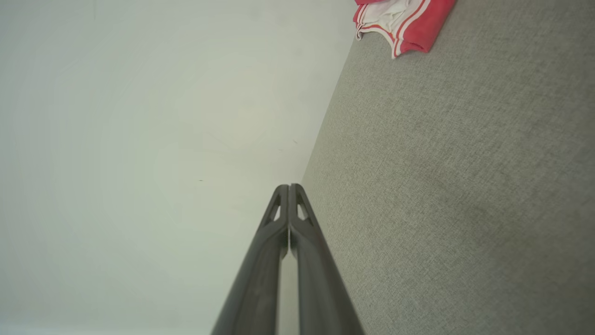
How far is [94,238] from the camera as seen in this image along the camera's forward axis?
1.917 ft

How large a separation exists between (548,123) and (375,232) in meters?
0.143

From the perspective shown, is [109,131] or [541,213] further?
[109,131]

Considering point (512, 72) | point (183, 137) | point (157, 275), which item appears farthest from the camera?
point (157, 275)

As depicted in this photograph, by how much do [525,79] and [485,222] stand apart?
0.085 m

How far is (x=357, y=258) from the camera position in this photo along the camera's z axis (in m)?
0.236

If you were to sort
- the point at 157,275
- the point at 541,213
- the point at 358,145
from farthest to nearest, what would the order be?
1. the point at 157,275
2. the point at 358,145
3. the point at 541,213

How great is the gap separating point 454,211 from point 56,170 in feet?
2.444

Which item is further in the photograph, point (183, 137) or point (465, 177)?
point (183, 137)

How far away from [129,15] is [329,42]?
1.317 feet

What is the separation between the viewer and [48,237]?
0.556 metres

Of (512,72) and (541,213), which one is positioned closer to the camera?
(541,213)

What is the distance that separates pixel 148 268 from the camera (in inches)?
25.75

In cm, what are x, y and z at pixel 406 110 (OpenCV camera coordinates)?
(10.4, -7.2, 21.4)

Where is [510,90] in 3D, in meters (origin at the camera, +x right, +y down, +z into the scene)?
(0.128, -0.057, 0.130)

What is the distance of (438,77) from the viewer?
0.183m

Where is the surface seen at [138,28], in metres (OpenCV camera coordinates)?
(-0.303, -0.299, 0.416)

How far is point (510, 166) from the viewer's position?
0.405ft

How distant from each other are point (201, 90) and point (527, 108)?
52.3 centimetres

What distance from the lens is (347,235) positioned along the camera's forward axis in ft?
0.875

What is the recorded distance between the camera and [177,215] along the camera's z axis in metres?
0.604

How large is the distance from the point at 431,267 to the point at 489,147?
0.087 meters

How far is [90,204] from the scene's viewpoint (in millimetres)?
546
